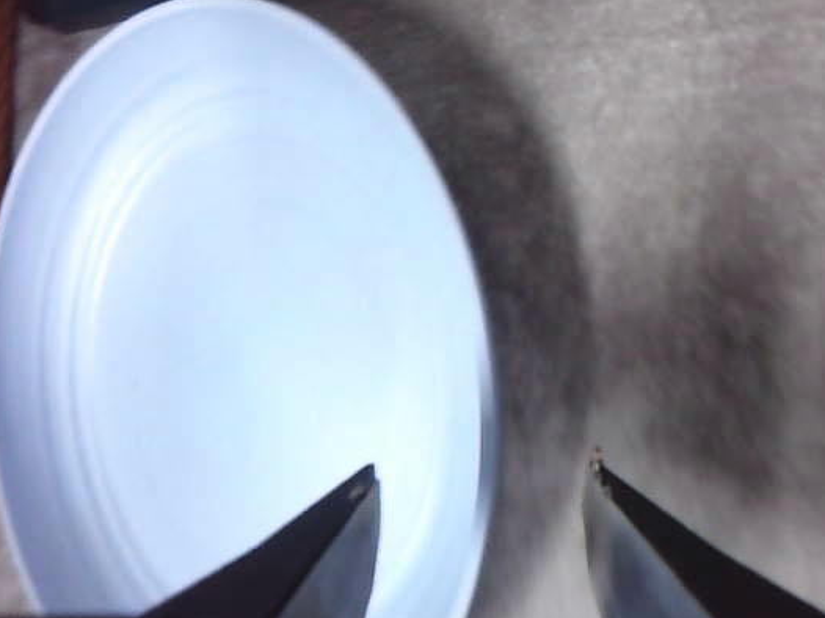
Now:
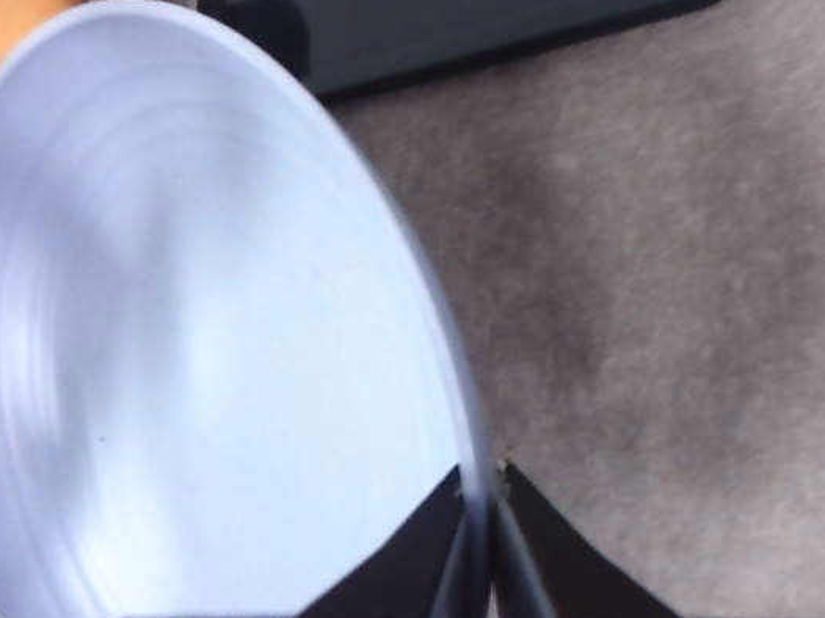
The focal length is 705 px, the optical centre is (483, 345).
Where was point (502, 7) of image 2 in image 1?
out of view
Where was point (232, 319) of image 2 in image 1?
out of view
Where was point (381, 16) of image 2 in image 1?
out of view
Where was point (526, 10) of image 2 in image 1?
out of view
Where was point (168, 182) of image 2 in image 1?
out of view
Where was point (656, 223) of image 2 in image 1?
[628, 222]
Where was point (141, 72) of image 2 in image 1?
out of view
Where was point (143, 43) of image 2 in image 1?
out of view
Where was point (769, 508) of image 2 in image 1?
out of view
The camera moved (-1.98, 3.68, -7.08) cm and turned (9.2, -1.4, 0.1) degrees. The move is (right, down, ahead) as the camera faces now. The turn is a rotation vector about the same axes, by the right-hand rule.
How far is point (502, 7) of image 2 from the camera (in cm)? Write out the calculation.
Same point in image 1: out of view, so can't triangulate
Estimated depth ≈ 26.0 cm
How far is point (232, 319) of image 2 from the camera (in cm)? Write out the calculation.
Same point in image 1: out of view, so can't triangulate
Estimated depth ≈ 18.7 cm
